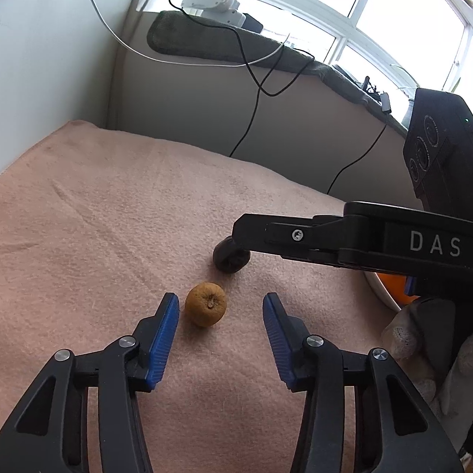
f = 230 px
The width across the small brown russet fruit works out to 2.7cm.
